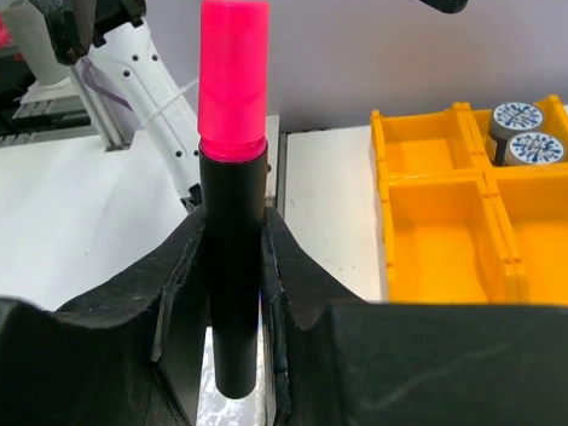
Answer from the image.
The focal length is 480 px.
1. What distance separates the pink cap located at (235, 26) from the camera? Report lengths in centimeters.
9.9 cm
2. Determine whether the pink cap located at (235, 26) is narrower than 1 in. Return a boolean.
True
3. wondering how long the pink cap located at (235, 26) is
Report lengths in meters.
0.035 m
